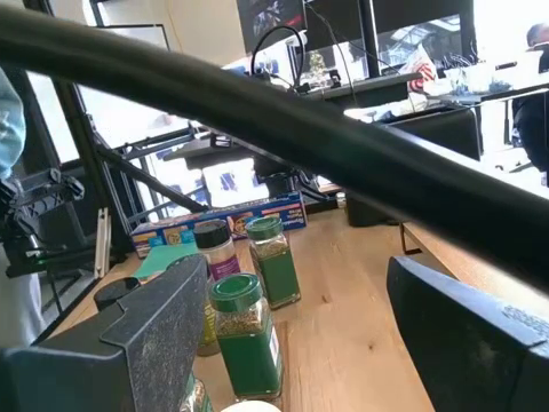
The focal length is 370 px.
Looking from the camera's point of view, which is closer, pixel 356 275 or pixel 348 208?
pixel 356 275

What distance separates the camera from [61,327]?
53.5 centimetres

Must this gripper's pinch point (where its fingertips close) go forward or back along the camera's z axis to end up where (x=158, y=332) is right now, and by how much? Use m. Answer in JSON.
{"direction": "back", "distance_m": 0.040}

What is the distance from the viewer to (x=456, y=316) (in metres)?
0.07

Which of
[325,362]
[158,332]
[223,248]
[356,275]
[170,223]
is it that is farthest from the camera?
[170,223]

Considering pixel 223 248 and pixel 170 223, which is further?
pixel 170 223

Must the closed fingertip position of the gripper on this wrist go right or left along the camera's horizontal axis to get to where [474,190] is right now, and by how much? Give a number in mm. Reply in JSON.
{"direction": "right", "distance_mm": 18}

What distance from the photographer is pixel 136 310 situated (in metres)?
0.07

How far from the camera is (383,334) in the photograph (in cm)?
37.7

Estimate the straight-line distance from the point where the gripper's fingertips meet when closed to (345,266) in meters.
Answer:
0.43

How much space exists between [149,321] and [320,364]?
0.33m

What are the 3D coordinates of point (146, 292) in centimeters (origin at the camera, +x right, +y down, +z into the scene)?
(-2.8, 1.9, 7.9)

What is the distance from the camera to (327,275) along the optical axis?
51.5 centimetres

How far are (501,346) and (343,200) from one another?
0.72 meters

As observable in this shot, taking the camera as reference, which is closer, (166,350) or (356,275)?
(166,350)

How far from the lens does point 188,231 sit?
2.424ft

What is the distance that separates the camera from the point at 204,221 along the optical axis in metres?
0.73

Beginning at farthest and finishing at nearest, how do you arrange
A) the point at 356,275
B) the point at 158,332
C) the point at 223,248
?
the point at 356,275
the point at 223,248
the point at 158,332

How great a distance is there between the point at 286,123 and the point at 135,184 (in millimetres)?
818

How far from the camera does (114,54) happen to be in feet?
0.18

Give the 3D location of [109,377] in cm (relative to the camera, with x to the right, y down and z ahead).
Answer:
(-2.4, 2.5, 5.2)

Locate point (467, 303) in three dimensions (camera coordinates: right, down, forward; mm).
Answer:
(38, 19, 74)

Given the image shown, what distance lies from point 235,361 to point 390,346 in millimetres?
152

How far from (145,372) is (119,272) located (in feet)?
2.33

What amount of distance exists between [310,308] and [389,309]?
0.297ft

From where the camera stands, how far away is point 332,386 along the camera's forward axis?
32.9 cm

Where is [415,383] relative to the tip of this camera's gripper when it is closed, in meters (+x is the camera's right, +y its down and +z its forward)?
(0.112, 0.130, 0.203)
